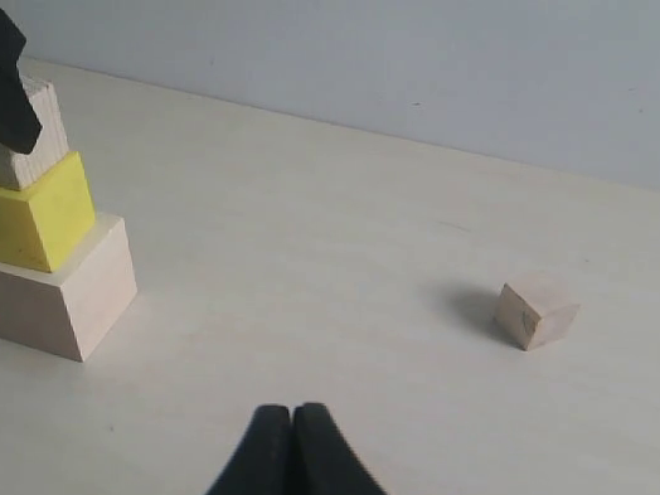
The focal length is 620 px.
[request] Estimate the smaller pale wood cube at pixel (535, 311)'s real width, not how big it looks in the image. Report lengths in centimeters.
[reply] Approx. 6 cm
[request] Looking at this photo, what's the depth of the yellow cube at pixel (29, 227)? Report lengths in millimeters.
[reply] Approx. 392 mm
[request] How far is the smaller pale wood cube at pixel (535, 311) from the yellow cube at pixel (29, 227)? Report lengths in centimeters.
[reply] Approx. 35 cm
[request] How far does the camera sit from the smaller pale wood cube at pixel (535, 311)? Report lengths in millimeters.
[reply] Approx. 457 mm
